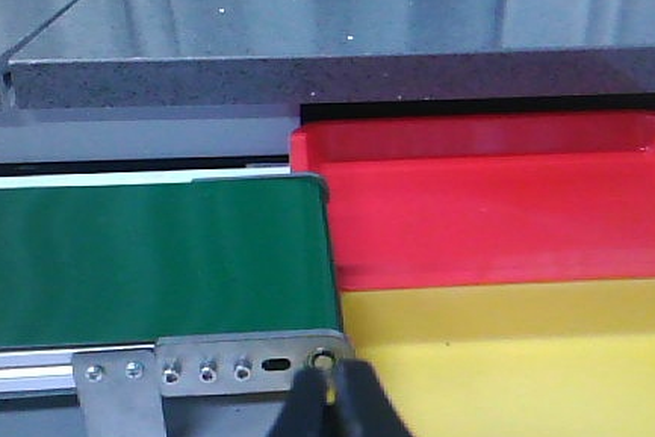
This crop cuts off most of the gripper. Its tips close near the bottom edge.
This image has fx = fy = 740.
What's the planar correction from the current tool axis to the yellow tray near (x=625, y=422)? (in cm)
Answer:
right: 13.6 centimetres, then down: 14.1 centimetres
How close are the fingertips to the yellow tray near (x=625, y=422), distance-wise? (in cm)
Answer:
27.9 centimetres
